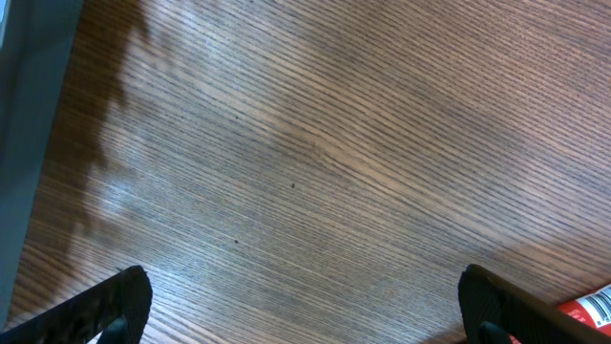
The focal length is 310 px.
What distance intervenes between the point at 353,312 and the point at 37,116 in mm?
196

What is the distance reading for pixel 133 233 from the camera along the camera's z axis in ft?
0.58

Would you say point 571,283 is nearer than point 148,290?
No

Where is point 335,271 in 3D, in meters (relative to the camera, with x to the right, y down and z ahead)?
(0.016, 0.055, 0.172)

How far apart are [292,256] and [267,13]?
125 millimetres

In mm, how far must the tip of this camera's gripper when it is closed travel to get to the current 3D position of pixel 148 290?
48

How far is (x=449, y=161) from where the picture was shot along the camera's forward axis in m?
0.15

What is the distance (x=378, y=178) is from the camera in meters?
0.16

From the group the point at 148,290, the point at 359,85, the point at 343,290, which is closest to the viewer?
the point at 148,290

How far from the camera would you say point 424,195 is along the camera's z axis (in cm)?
15.9

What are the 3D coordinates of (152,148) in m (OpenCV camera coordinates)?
(-0.083, -0.013, 0.166)

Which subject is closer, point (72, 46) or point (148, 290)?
point (148, 290)

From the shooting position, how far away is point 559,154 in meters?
0.15

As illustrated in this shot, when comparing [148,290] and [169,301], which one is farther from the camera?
[169,301]

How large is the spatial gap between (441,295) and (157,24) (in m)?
0.21

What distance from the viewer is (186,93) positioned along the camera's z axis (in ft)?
0.52

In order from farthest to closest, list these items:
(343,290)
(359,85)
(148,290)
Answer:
(343,290) → (359,85) → (148,290)

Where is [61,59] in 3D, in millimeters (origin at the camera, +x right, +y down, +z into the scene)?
(-124, -57, 155)

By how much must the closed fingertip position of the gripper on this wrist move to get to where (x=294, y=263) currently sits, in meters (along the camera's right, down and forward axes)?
(-0.006, 0.017, 0.077)

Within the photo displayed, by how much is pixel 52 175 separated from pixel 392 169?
18.9 cm

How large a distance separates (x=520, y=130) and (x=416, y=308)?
0.353 feet

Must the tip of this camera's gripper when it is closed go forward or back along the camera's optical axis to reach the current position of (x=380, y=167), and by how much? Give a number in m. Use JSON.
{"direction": "forward", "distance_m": 0.063}

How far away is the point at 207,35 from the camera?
0.500ft

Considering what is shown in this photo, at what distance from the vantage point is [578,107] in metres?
0.15

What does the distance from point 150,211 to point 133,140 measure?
0.132ft

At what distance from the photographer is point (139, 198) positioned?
17.3 cm

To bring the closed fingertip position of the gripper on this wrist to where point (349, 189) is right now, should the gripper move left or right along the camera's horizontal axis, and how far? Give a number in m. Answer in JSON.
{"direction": "right", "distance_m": 0.023}
